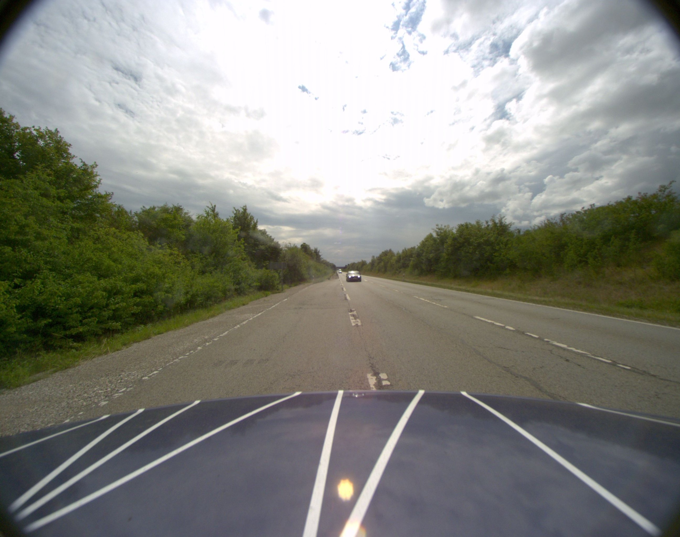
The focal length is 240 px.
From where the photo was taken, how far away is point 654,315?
27.2ft

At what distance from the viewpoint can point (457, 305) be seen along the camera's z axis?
35.3 feet

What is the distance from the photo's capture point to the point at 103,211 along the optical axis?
10270 mm

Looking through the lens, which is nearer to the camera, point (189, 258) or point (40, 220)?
point (40, 220)

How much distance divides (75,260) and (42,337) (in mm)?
2485

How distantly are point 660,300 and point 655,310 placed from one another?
920mm

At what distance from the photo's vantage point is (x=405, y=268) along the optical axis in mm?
47945

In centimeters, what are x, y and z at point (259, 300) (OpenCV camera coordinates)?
(-550, 196, 1605)

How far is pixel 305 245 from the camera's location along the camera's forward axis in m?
64.3

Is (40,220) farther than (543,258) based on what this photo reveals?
No

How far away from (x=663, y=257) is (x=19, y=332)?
21946 mm

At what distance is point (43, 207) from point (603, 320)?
56.7ft

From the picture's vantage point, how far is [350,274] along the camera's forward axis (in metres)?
35.6

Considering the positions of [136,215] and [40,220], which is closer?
[40,220]

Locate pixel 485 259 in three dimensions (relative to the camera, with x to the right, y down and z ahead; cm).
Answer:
(1241, -96, 2059)

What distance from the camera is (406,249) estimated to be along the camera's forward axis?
47601 mm

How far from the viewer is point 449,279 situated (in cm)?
2611

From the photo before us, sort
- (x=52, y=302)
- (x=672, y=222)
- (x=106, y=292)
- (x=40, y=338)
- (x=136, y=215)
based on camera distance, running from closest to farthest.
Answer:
1. (x=52, y=302)
2. (x=40, y=338)
3. (x=106, y=292)
4. (x=672, y=222)
5. (x=136, y=215)

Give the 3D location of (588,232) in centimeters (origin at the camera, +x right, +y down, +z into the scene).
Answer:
(1463, -230, 1413)

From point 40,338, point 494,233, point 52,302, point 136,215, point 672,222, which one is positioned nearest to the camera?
point 52,302

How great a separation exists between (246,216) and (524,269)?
2552 centimetres

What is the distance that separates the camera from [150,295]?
8.14m

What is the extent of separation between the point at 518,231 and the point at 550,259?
8.09m
